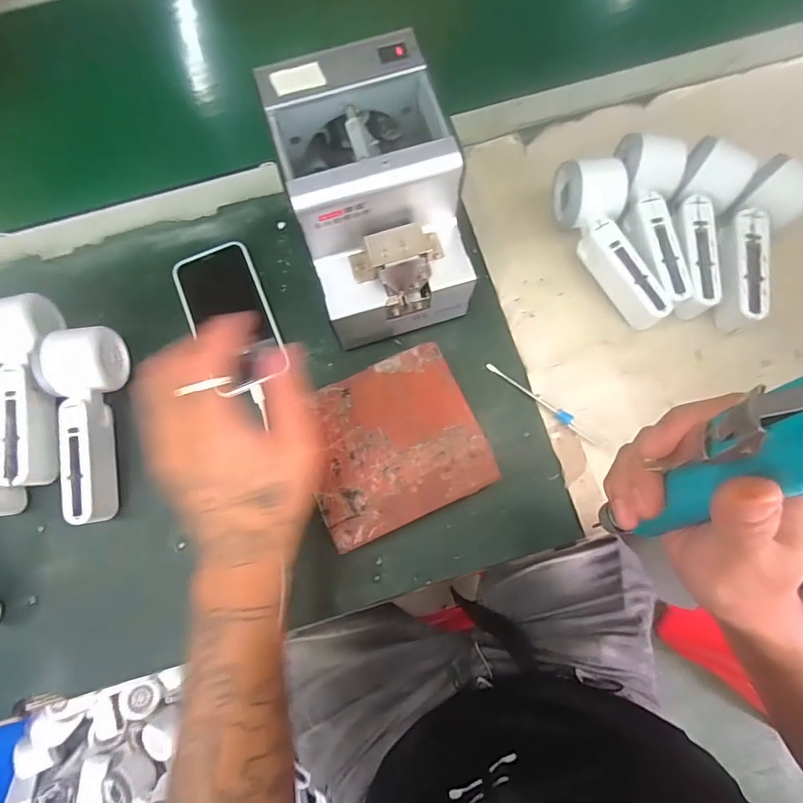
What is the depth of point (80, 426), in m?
0.38
